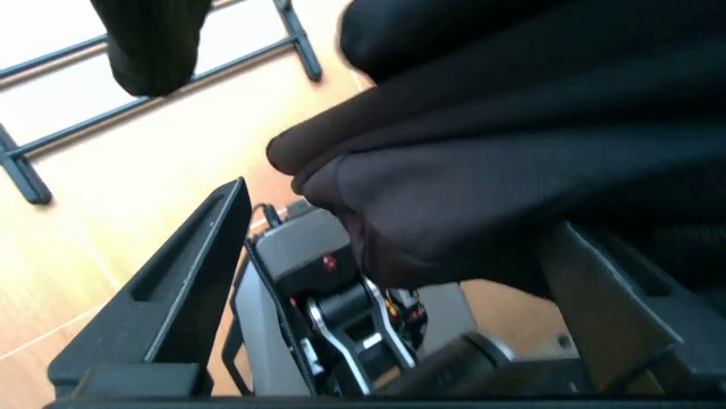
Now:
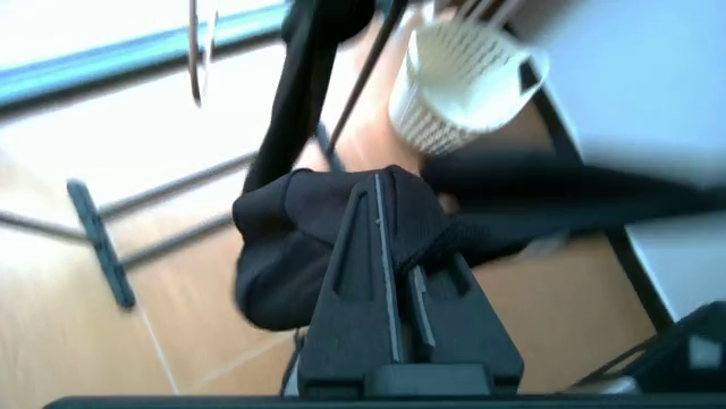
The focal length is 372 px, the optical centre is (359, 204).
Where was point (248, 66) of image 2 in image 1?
out of view
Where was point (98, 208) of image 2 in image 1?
out of view
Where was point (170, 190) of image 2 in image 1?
[73, 54]
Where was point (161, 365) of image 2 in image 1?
[97, 266]
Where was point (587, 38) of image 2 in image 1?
out of view
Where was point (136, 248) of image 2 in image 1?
[40, 131]
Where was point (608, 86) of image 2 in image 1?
out of view
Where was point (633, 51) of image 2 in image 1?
out of view
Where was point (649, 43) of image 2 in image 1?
out of view
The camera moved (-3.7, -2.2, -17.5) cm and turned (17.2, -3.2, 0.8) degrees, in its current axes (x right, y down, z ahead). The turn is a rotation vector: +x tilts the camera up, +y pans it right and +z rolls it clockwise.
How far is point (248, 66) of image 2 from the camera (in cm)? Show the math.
In image 1: out of view, so can't triangulate
Estimated depth: about 125.6 cm
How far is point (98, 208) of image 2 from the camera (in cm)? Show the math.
In image 1: out of view, so can't triangulate
Estimated depth: about 105.4 cm
